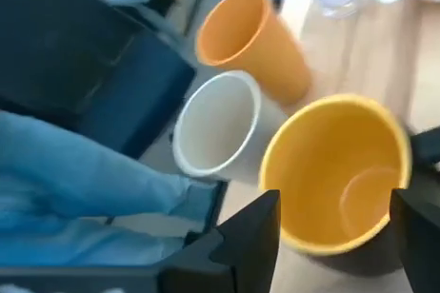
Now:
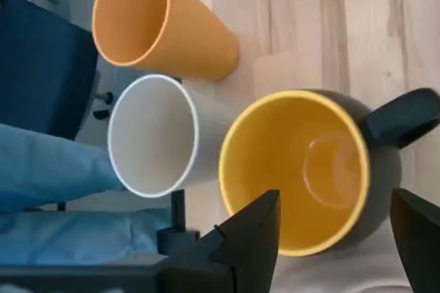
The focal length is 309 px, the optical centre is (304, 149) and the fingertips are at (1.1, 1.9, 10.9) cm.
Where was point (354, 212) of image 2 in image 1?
[374, 227]
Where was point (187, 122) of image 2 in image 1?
[247, 118]
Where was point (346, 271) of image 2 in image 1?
out of view
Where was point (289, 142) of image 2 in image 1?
[334, 162]
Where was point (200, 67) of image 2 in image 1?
[274, 84]
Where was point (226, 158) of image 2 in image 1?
[270, 156]
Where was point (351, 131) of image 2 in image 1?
[400, 146]
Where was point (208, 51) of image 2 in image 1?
[283, 73]
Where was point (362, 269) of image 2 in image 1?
out of view
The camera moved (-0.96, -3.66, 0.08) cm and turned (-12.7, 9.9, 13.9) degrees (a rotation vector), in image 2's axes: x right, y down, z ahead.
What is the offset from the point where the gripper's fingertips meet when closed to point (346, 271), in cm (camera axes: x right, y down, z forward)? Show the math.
Match in image 1: out of view, so can't triangulate
Estimated depth ~ 20.3 cm
Right of the camera = (x - centre x) * depth / focal length = (346 - 304) * 20.3 / 309 = 2.8 cm
Down from the camera = (y - centre y) * depth / focal length = (271 - 149) * 20.3 / 309 = 8.0 cm
From the fingertips = (right, down, depth) - fingertips = (2.8, 8.0, 20.3) - (1.1, 1.9, 10.9) = (1.7, 6.1, 9.4) cm
If I closed now, would that point be between the fingertips? no
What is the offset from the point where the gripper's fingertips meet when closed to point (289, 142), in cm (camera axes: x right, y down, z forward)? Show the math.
Match in image 1: (334, 162)
Lens distortion: small
Without the rotation = (334, 162) rotated by (12.7, -9.9, -13.9) degrees = (275, 92)
Shift in y = 92 - 142 = -50 px
Pixels from centre = 92 - 149 = -57 px
Depth = (focal length * move down - pixels from centre * move ahead) / shift = (309 * (-3.66) - (-57) * 0.08) / (-50) = (-1130.94 - (-4.56)) / (-50) = -1126.38 / (-50) = 22.5 cm
Right of the camera = (x - centre x) * depth / focal length = (289 - 304) * 22.5 / 309 = -1.1 cm
Down from the camera = (y - centre y) * depth / focal length = (142 - 149) * 22.5 / 309 = -0.5 cm
From the fingertips = (right, down, depth) - fingertips = (-1.1, -0.5, 22.5) - (1.1, 1.9, 10.9) = (-2.2, -2.4, 11.6) cm
If I closed now, would that point be between the fingertips? no
